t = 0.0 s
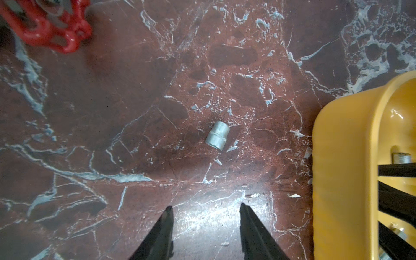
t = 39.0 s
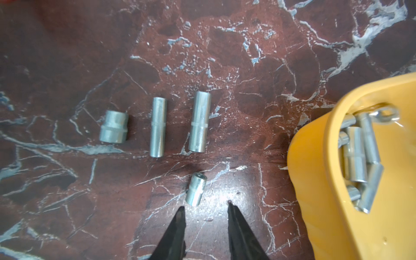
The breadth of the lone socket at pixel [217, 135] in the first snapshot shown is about 0.7 inches.
